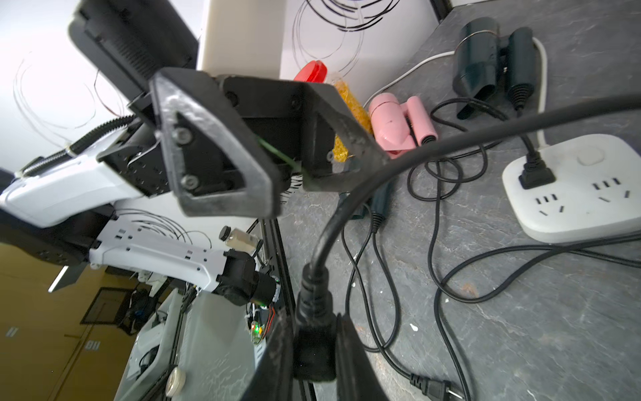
* **d(the spot at pixel [544, 312], the spot at pixel [162, 93]) (inches):** 14
* **viewer distance to the spot at pixel [342, 106] (inches):** 5
* **the spot at pixel [407, 209] camera distance (inches):** 15
* **depth at the spot at pixel [544, 312] (inches):** 9
* **the spot at pixel [175, 347] depth estimate (inches):** 31
